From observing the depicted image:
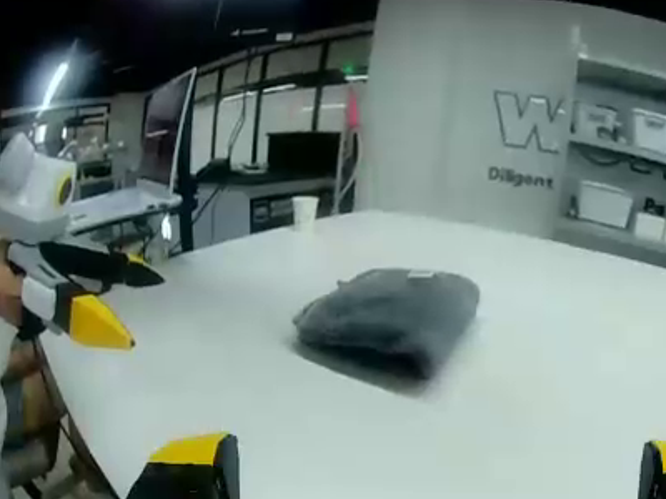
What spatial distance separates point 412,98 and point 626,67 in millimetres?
1709

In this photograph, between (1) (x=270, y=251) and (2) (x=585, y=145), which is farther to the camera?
(2) (x=585, y=145)

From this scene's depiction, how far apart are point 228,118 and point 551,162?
414.3cm

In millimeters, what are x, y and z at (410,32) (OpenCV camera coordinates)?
(529, -1895, 2584)

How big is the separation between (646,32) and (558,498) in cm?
327.1

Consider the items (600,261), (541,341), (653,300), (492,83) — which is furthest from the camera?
(492,83)

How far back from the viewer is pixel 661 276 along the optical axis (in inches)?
26.66

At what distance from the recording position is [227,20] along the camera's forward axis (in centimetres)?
56.7

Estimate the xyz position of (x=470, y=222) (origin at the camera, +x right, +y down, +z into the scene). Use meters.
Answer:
(1.128, -0.241, 2.760)

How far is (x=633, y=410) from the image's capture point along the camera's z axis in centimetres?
22.9

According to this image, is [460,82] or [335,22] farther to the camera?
[335,22]

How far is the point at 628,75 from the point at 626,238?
3.709 ft

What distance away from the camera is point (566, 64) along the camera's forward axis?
2045mm

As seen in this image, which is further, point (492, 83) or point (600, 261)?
point (492, 83)

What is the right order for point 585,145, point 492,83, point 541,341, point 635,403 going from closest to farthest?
point 635,403 → point 541,341 → point 585,145 → point 492,83

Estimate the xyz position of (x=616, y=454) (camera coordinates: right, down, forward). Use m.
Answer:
(0.225, 0.173, 0.183)

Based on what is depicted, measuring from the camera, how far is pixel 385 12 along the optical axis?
2643 millimetres

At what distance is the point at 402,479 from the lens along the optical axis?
0.678ft

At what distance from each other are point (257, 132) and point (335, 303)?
14.473 ft

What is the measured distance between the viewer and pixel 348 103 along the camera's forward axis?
9.112 ft

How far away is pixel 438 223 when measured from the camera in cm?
115.7

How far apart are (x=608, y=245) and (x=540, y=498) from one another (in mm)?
2653

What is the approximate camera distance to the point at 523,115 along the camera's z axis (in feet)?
7.675
